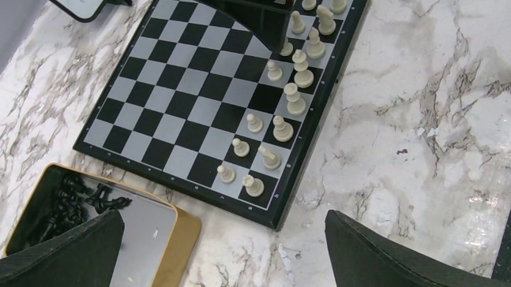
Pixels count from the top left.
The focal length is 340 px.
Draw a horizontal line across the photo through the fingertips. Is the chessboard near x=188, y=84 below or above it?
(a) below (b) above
b
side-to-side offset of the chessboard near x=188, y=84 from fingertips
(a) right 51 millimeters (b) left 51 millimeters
b
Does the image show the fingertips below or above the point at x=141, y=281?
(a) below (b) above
b
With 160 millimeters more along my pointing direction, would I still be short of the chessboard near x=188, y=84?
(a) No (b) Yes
b
